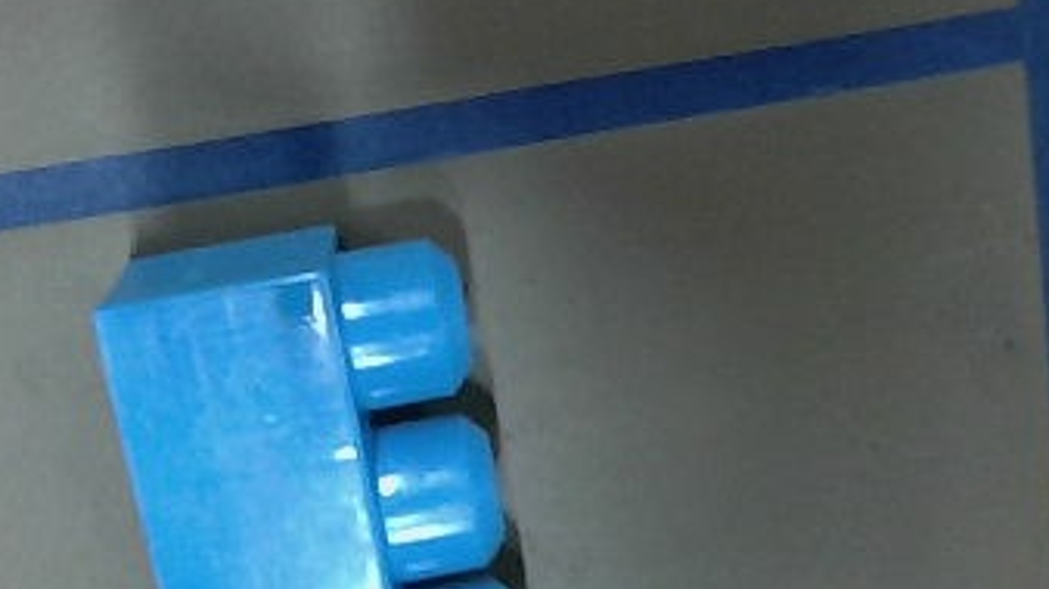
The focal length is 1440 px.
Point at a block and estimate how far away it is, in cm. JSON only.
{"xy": [321, 544], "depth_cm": 23.0}
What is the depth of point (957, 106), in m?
0.253
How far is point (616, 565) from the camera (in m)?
0.269
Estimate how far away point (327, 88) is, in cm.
24.5
